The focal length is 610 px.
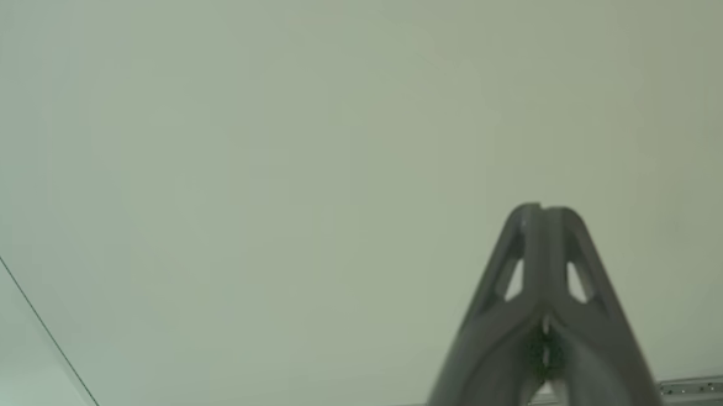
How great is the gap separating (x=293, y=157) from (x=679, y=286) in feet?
2.070

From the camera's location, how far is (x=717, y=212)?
0.813 m

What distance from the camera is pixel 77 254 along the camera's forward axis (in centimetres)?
102.6

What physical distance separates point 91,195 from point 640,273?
0.812 metres

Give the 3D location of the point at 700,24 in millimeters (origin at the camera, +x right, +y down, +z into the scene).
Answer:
(411, -222, 663)

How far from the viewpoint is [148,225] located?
0.975 m

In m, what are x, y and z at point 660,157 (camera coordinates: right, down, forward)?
(0.413, -0.062, 0.777)

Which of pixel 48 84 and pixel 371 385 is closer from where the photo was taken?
pixel 48 84

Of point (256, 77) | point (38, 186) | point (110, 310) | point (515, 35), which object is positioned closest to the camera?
point (515, 35)

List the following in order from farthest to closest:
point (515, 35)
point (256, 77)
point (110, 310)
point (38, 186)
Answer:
point (110, 310)
point (38, 186)
point (256, 77)
point (515, 35)

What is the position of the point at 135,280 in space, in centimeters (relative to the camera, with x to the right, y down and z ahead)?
(-33.1, 11.6, 104.2)

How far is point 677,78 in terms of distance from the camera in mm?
708

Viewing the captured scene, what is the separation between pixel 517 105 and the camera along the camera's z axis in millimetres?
772

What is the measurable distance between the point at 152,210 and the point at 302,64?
1.072 feet

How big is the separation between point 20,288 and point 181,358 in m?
0.260

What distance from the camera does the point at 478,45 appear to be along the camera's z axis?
0.734 meters

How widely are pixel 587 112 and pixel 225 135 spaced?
0.481 m

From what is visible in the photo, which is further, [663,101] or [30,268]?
[30,268]

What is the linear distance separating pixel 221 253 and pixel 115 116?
9.59 inches

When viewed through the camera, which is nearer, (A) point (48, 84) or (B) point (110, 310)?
(A) point (48, 84)

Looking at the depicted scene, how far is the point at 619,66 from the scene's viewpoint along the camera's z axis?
71.5 cm

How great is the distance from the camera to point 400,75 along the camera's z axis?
77.6 centimetres

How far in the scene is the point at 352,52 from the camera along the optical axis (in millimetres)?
770
